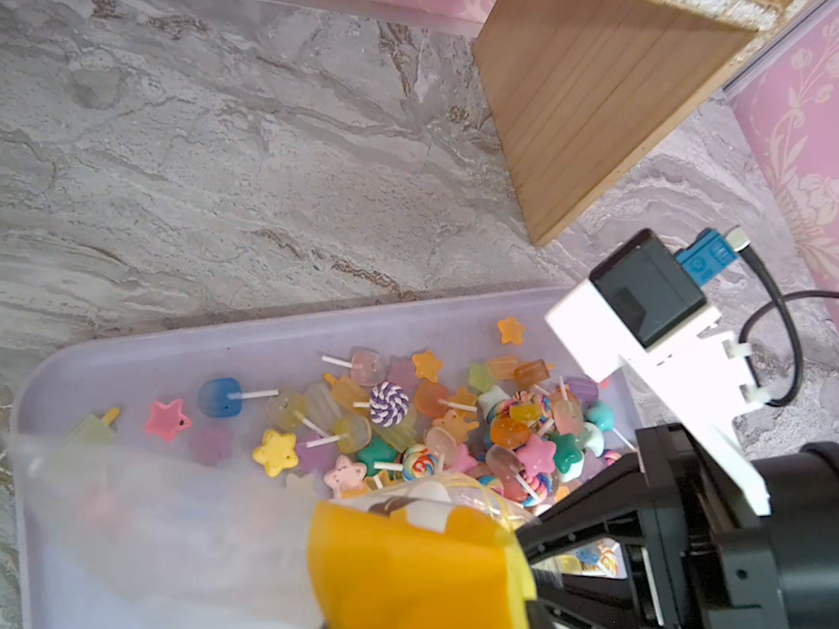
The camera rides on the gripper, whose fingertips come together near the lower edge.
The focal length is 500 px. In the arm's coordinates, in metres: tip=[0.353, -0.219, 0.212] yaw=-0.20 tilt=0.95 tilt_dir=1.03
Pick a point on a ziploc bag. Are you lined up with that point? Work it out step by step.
Ziploc bag: pixel (192, 546)
Going straight down, the gripper lands at: (439, 625)
Error right in the picture: about -0.044 m
Error up in the picture: about 0.021 m
Picture right, in the arm's axes = (cos(yaw), sin(yaw)) = (cos(-0.20), sin(-0.20)) = (0.980, -0.199)
Picture up, in the arm's axes = (-sin(yaw), cos(yaw)) = (0.199, 0.980)
Move = error right * picture right + error up * picture up = -0.044 * (0.980, -0.199) + 0.021 * (0.199, 0.980) = (-0.039, 0.029) m
New position = tip + move = (0.353, -0.219) + (-0.039, 0.029) = (0.314, -0.190) m
Distance to move = sqrt((-0.039)^2 + 0.029^2) = 0.049 m
Lined up (within 0.02 m)? 0.049 >= 0.02, so no
